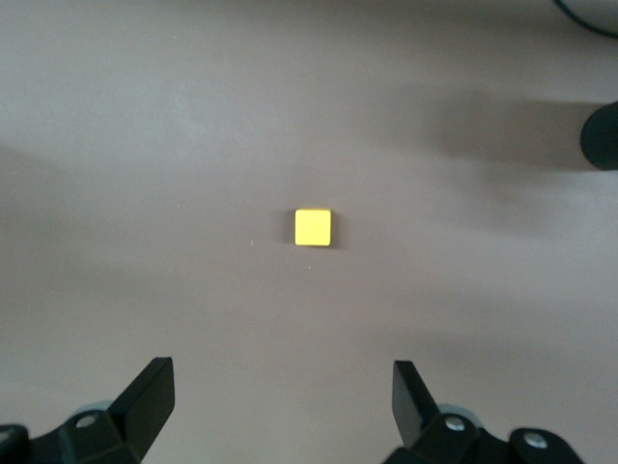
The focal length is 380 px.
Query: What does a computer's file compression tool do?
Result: It makes files take up less storage space by encoding their data more efficiently.
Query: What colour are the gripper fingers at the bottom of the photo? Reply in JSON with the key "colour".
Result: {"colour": "black"}
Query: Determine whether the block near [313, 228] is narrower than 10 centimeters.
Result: yes
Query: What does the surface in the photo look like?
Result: It is a plain, smooth grey surface with some soft shadows on it.
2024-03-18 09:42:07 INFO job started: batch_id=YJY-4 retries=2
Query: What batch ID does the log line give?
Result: The batch ID in the log line is YJY-4.
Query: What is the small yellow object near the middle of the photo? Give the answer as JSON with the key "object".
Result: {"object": "block"}
